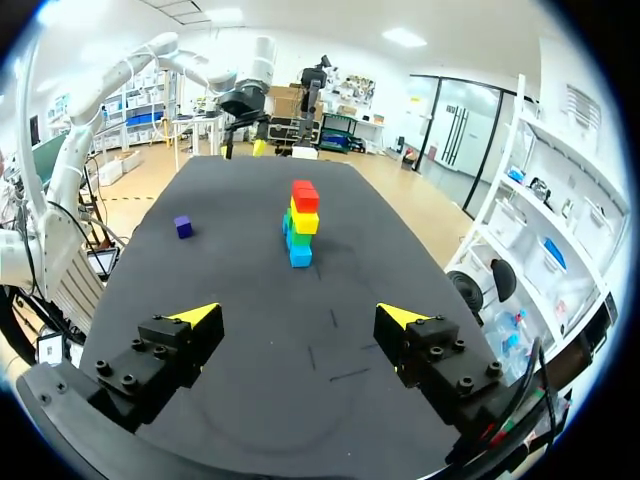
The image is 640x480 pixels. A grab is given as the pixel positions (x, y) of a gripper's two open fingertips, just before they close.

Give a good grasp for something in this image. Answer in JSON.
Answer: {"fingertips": [[287, 204], [319, 206]]}

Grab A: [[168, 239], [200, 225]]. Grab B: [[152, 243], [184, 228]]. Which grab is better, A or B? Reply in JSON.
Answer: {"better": "A", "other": "finger_hits_object"}

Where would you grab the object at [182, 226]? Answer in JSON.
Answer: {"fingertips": [[172, 234], [195, 226]]}

